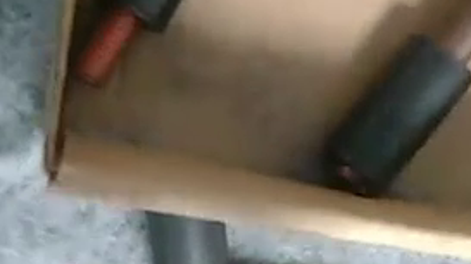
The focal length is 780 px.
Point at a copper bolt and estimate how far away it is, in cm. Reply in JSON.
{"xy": [114, 31], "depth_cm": 16.7}
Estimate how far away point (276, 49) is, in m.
0.185
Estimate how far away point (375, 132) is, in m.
0.177
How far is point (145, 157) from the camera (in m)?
0.162
